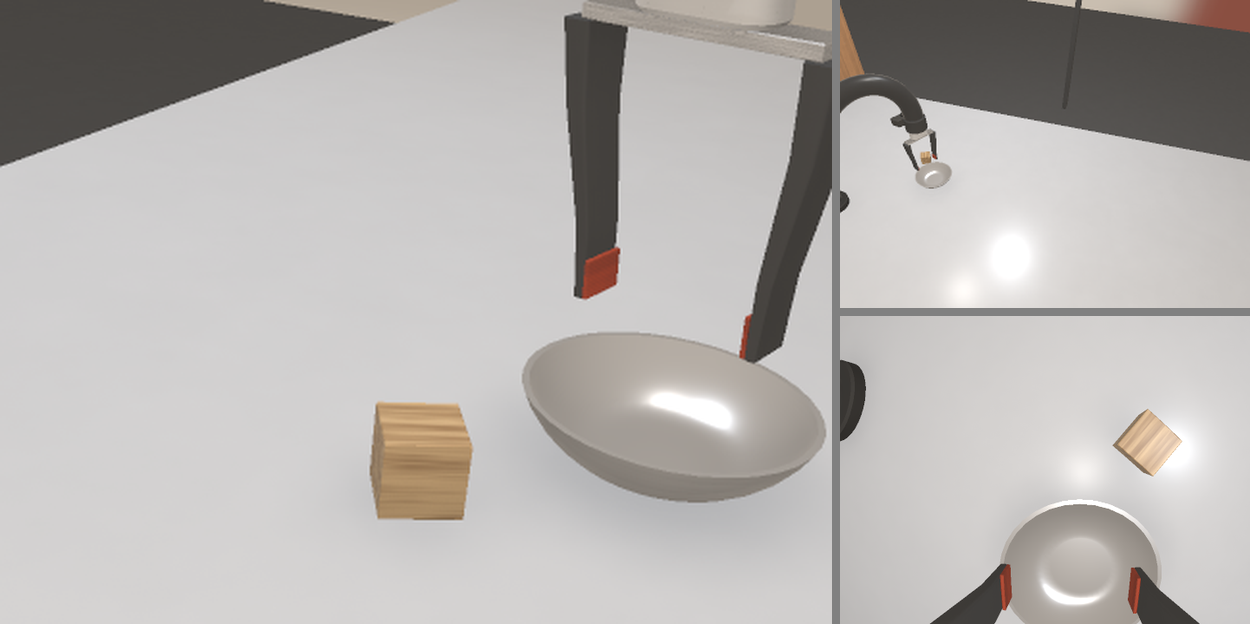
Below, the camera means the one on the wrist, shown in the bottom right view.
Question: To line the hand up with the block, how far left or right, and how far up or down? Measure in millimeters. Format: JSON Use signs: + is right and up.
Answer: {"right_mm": 51, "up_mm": 81}

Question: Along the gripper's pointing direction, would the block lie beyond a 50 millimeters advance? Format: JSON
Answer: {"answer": false}

